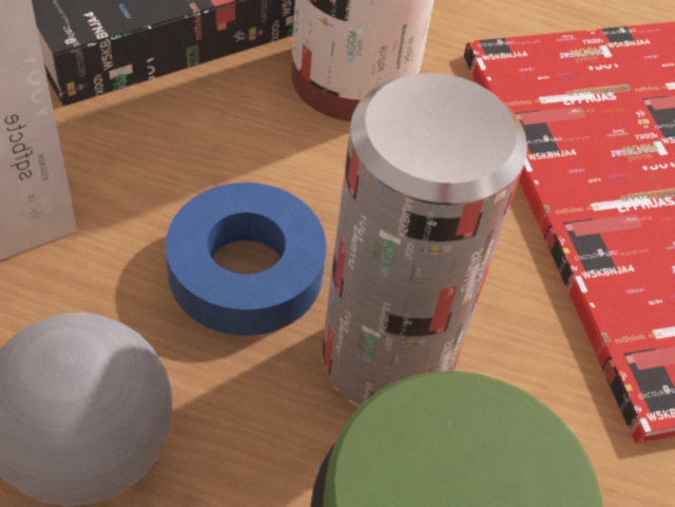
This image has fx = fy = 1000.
| more distant of the can seen at <416, 227> / pixel <118, 43> | pixel <118, 43> |
| the ball seen at <80, 409> camera distance | 0.312 metres |
| pixel <274, 475> distance to camera | 0.369 metres |
| pixel <349, 225>/pixel <53, 306> closer to camera | pixel <349, 225> |
